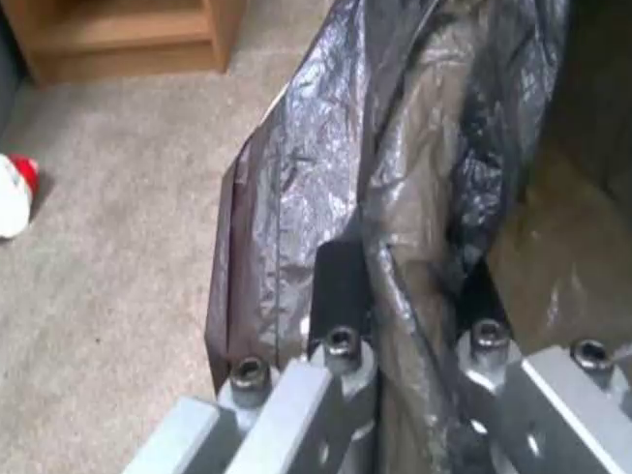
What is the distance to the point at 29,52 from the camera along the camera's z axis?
0.98 metres

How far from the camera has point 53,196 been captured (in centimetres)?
80.4

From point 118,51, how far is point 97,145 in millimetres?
203

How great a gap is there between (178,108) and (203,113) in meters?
0.05

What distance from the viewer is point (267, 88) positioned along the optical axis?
95.0 centimetres

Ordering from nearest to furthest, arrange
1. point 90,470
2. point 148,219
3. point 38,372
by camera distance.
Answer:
point 90,470 → point 38,372 → point 148,219

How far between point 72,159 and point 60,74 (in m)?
0.25

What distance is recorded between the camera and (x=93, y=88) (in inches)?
38.91

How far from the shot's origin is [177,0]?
1.06 m

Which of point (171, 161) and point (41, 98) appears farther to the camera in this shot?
point (41, 98)

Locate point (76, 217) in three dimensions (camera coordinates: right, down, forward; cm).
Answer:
(-37.7, -2.4, 77.3)

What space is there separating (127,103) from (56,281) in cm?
35.4

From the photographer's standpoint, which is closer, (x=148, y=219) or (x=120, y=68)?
(x=148, y=219)

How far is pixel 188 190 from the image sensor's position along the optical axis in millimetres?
802

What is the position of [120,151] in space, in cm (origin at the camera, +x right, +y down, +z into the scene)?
(-34.9, -11.6, 86.9)

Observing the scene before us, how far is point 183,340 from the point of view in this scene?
62.4cm

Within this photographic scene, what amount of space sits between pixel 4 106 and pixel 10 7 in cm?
14.7

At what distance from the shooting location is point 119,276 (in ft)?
2.28

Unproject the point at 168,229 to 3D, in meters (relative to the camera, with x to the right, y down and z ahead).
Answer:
(-0.225, -0.009, 0.744)

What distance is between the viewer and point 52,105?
3.129ft

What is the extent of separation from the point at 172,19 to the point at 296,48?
26.2 centimetres

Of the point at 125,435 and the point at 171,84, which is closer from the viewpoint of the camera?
the point at 125,435

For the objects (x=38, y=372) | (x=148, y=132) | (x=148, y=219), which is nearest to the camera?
(x=38, y=372)
